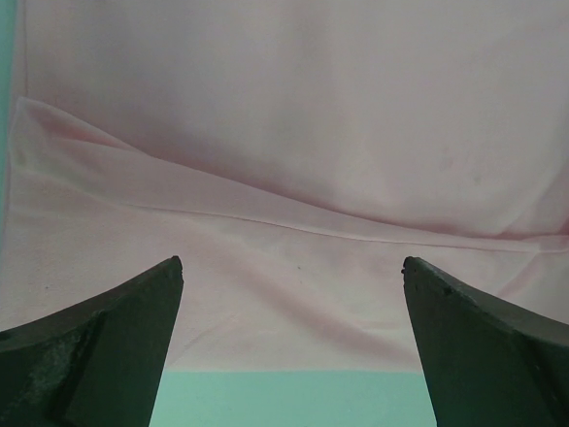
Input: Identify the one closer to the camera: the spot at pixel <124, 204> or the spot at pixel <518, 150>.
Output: The spot at pixel <124, 204>.
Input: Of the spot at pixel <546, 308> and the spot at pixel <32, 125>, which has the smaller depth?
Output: The spot at pixel <32, 125>.
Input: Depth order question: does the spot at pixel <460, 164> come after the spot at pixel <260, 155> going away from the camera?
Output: Yes.
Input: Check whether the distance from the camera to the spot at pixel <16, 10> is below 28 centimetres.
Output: Yes.
